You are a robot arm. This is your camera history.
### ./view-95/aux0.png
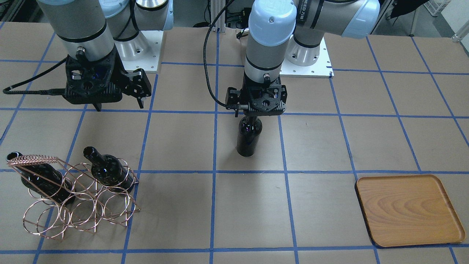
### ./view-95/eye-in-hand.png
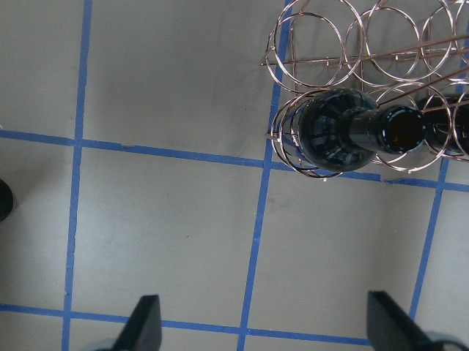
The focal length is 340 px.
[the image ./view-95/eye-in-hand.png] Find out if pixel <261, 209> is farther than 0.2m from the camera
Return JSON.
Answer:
{"estimate": true}
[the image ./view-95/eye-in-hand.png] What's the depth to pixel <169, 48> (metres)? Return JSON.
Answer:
{"estimate_m": 0.420}
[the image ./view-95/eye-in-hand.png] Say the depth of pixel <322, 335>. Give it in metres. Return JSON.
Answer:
{"estimate_m": 0.483}
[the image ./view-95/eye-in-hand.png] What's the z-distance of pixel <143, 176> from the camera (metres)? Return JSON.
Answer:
{"estimate_m": 0.441}
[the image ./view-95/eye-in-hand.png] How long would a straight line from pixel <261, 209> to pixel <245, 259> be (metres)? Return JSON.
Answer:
{"estimate_m": 0.072}
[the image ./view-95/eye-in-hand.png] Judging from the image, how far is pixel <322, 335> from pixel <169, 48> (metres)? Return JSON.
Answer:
{"estimate_m": 0.443}
